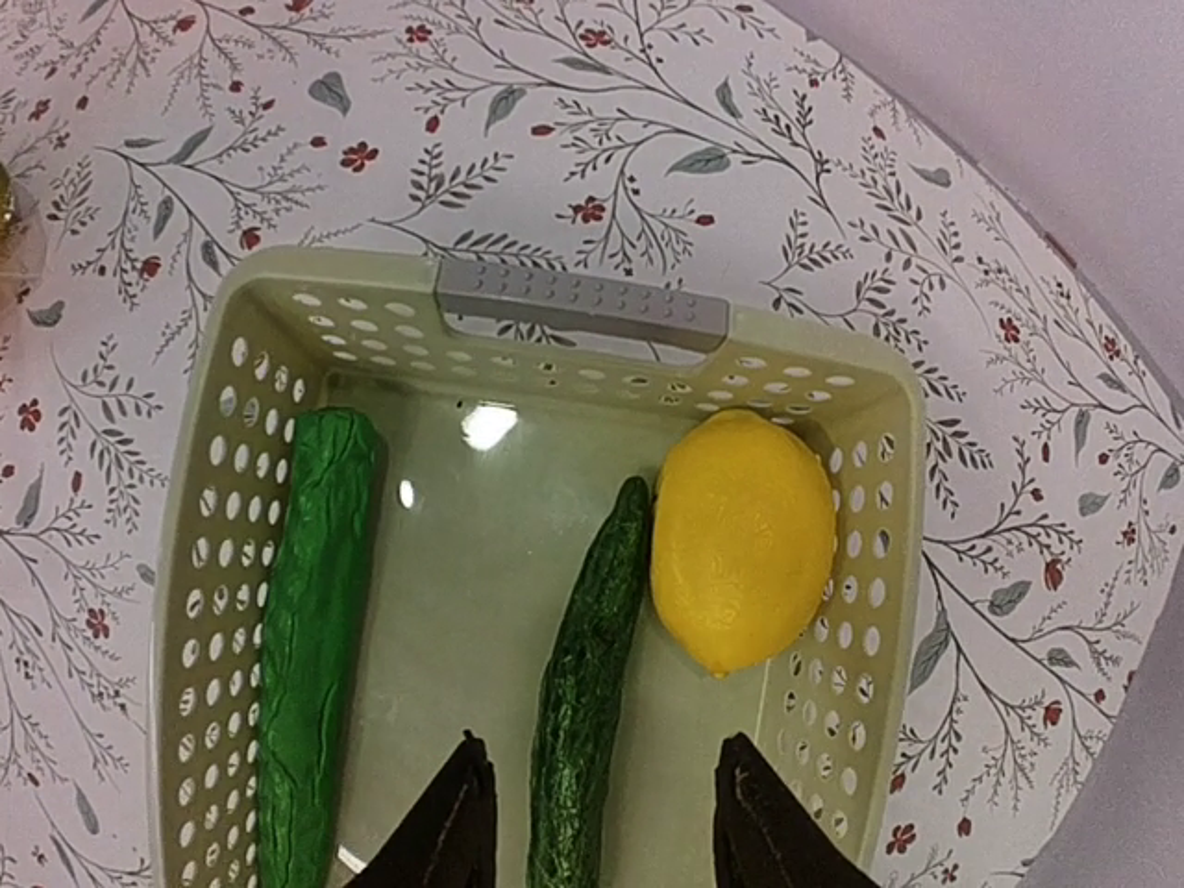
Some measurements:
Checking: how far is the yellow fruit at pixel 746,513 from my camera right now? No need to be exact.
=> Approx. 19 cm.
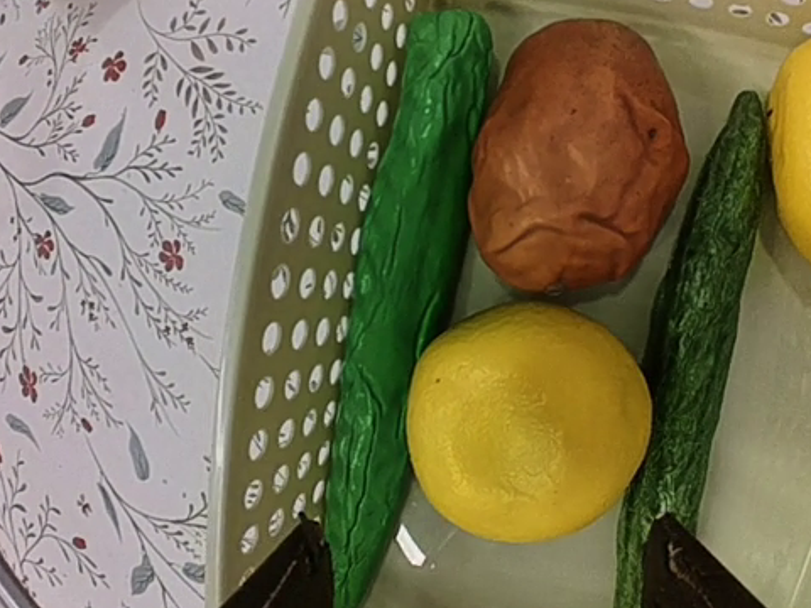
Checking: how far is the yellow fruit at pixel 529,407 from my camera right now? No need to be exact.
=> Approx. 14 cm.
